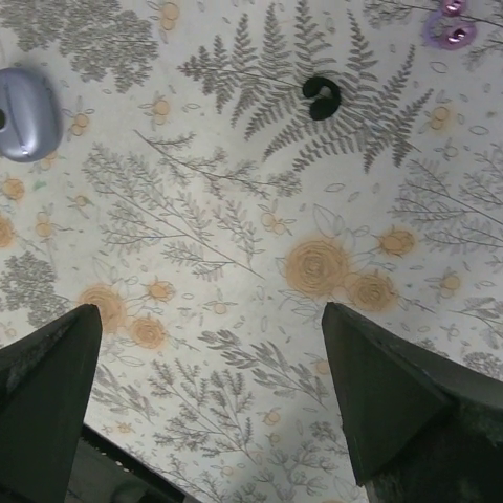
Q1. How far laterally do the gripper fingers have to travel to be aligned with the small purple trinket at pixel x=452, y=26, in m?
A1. Right: 0.138m.

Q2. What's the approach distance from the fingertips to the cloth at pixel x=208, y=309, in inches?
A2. 4.3in.

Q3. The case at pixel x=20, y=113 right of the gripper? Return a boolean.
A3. False

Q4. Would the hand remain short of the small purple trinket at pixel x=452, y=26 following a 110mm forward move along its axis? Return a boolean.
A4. True

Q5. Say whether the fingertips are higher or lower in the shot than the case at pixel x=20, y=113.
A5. Lower.

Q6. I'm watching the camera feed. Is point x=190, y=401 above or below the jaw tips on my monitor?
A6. Below.

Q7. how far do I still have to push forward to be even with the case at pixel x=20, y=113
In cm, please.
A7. 18.7cm.

